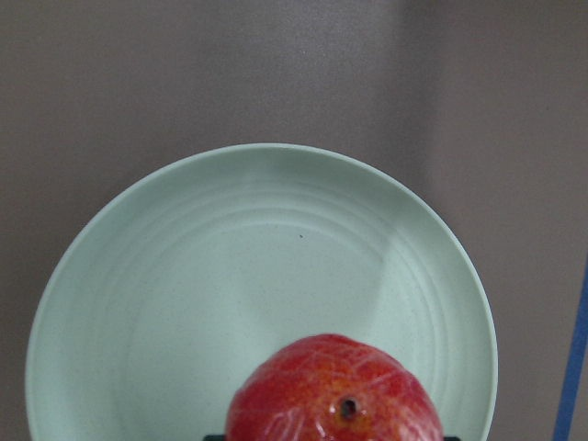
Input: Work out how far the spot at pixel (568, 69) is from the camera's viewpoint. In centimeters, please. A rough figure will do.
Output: 25
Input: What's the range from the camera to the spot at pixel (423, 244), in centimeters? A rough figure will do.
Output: 23
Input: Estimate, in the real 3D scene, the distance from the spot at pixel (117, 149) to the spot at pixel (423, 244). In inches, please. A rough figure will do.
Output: 7
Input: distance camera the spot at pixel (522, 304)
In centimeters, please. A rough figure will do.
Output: 25
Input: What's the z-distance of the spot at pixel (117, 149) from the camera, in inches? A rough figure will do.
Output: 9
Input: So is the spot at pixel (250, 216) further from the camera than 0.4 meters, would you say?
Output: No
